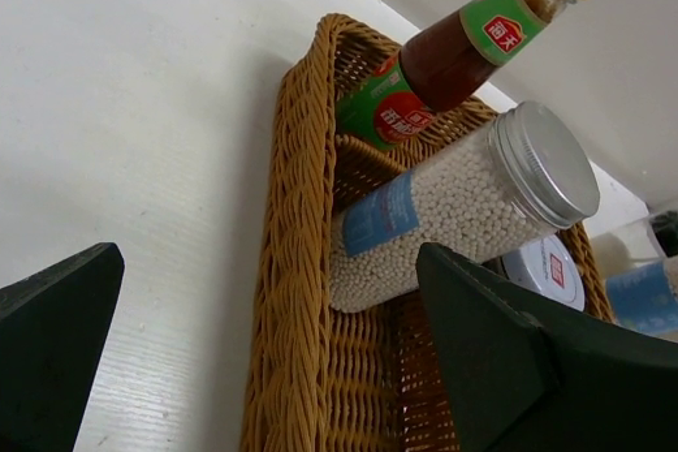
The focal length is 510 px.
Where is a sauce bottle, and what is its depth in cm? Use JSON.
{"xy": [450, 57], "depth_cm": 29.5}
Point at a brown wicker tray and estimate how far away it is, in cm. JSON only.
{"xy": [349, 420], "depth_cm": 27.7}
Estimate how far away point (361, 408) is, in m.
0.28
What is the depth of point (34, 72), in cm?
27.0
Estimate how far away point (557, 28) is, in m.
0.59
